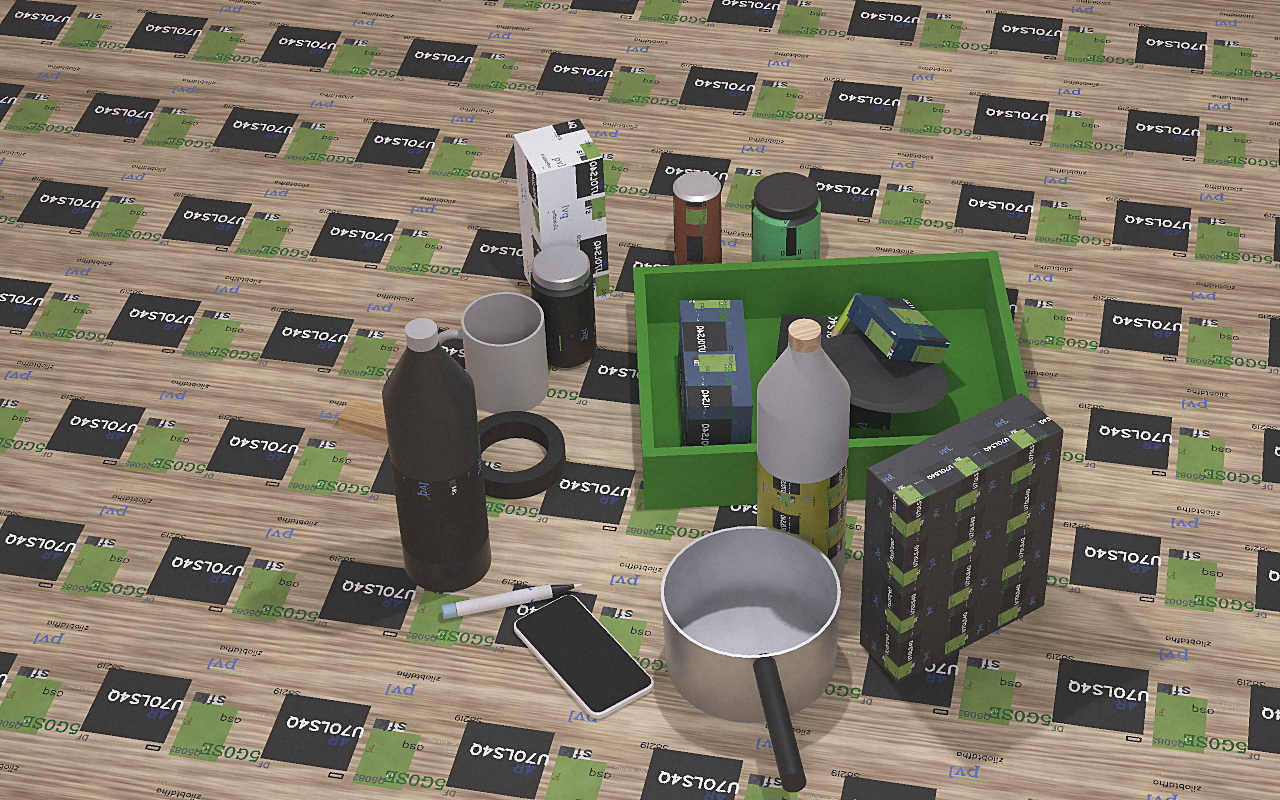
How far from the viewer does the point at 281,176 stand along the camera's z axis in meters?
3.072

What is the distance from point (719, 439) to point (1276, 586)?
574 millimetres

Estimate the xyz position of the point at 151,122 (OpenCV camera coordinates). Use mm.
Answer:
(-602, -342, 3160)

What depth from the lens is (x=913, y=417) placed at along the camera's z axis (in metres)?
2.723

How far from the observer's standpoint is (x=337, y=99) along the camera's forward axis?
10.446ft

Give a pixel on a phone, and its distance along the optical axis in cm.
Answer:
(583, 656), 248.1 cm

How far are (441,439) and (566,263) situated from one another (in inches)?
14.97

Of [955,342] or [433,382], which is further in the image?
[955,342]

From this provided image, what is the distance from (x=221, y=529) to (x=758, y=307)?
64.1cm

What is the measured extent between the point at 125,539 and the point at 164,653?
0.169m

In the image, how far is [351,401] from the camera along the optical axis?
2747 millimetres

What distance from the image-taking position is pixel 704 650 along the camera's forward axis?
2370 millimetres

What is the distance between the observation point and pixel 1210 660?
8.081 feet

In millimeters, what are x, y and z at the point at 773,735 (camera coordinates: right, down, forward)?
(118, 297, 2269)

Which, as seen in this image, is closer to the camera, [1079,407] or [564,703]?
[564,703]

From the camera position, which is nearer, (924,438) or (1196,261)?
(924,438)

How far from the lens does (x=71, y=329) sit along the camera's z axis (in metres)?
2.876

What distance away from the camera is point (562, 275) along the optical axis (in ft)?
8.927
